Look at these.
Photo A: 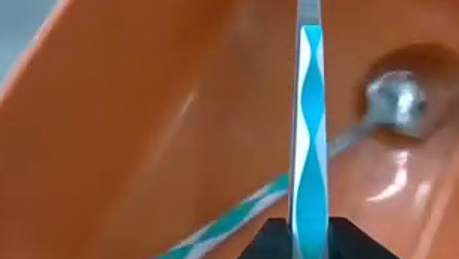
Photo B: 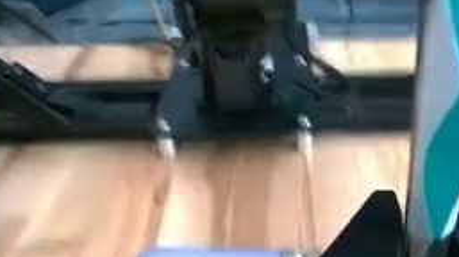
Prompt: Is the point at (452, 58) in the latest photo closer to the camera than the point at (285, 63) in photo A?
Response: Yes

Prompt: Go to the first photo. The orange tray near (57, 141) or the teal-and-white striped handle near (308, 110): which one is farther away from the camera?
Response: orange tray

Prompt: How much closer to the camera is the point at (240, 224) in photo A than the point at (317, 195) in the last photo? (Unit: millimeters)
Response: 233

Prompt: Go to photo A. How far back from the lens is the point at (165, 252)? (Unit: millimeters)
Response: 179

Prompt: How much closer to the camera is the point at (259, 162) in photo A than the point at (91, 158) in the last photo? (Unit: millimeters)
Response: 287

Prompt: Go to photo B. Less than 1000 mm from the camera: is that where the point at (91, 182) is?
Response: Yes

